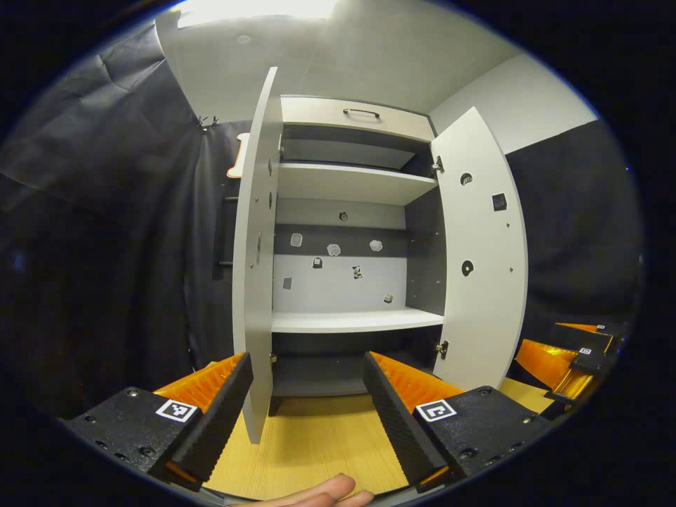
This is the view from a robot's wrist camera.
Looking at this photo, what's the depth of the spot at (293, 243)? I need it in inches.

12.7

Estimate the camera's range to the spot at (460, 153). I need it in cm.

19.7

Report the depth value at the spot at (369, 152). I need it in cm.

29.8

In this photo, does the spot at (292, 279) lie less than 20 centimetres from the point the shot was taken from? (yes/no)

no

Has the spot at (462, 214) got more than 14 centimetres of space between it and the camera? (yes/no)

yes

